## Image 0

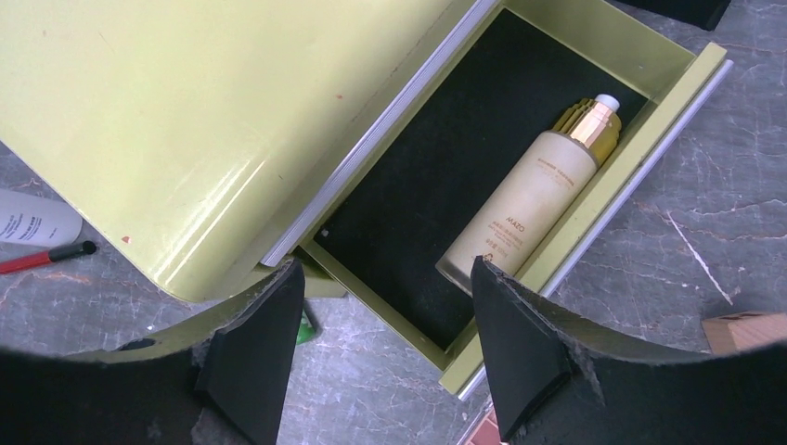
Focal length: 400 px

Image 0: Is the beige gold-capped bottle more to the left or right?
Right.
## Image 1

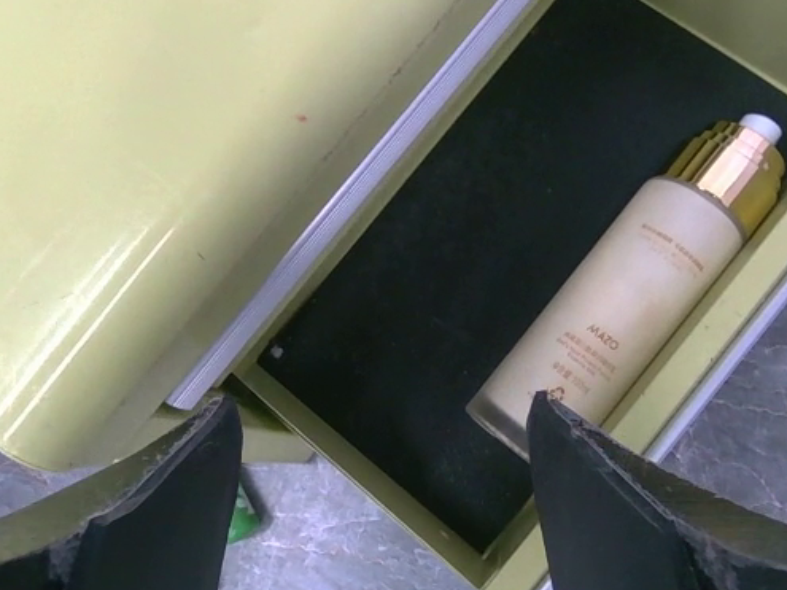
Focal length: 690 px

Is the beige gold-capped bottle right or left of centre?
Right.
